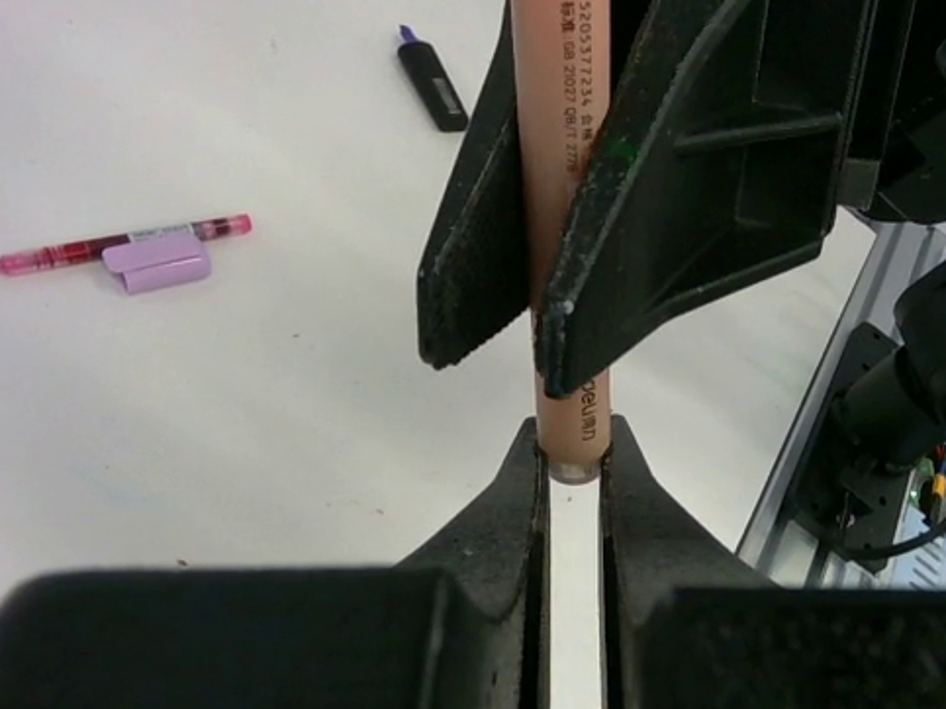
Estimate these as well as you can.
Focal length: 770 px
<question>If this photo were rotated a quarter turn clockwise, which part would the lilac cap near (161, 261) end up in, bottom or top?
A. bottom
B. top</question>
<answer>B</answer>
<question>Which way should I slide the picture under the crop box to centre the pink pen near (83, 251), left or right?
A. left
B. right</question>
<answer>B</answer>
<question>If the pink pen near (83, 251) were shoved to the left across the picture, would it head toward the middle or the edge?
A. the edge
B. the middle</question>
<answer>A</answer>
